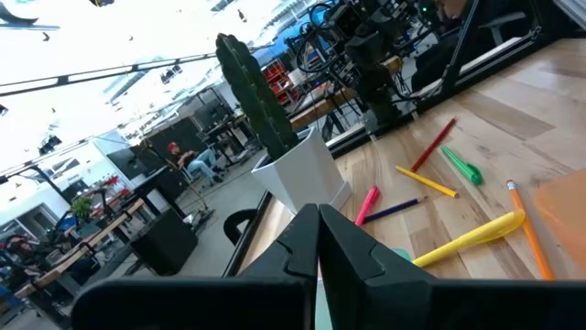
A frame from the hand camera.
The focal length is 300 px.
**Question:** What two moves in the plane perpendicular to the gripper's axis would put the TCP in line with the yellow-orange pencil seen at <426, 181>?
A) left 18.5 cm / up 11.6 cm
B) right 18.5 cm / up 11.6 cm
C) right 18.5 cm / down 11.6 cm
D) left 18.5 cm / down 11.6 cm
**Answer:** C)

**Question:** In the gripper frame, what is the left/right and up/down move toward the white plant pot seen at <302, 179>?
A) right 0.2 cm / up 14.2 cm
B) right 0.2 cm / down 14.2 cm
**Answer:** B)

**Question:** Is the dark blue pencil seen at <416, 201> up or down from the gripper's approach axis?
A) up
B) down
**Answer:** B)

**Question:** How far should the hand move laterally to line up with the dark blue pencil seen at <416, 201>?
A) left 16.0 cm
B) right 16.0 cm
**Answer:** B)

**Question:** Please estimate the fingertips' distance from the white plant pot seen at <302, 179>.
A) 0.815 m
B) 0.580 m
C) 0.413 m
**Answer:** C)

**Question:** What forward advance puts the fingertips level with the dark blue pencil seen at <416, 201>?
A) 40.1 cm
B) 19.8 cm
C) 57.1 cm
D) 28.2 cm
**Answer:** D)

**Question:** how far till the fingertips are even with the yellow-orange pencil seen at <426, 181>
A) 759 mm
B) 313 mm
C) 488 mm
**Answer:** B)

